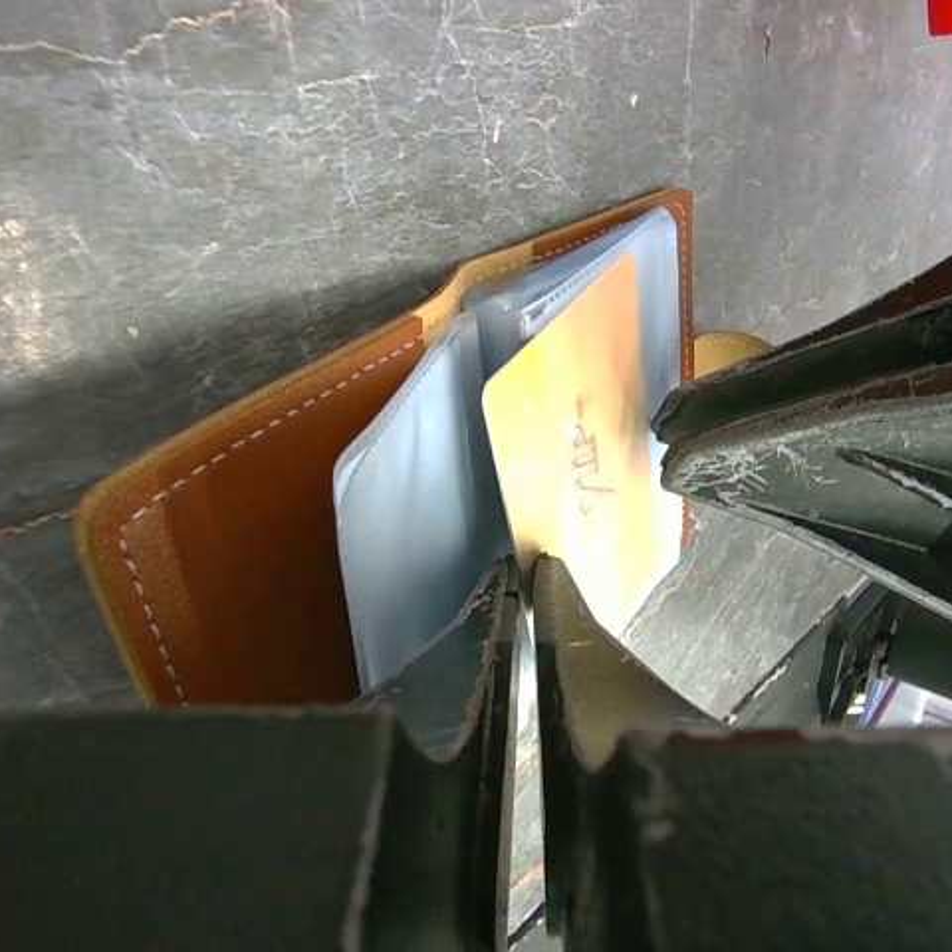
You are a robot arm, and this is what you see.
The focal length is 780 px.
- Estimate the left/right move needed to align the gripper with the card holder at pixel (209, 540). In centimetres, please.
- Left 4.4 centimetres.
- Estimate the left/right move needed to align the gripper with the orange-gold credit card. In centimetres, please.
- Right 0.8 centimetres.
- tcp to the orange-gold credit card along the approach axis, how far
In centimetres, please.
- 2.5 centimetres.
